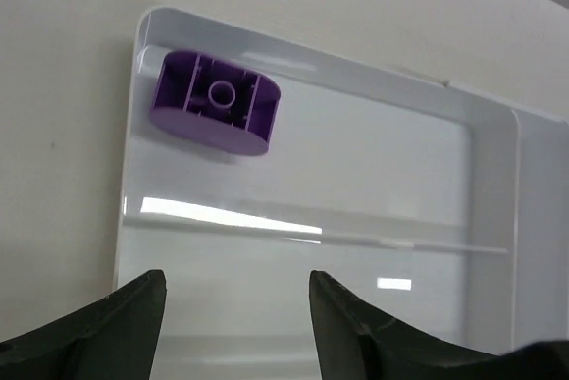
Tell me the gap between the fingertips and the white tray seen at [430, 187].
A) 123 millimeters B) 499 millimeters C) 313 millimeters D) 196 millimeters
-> D
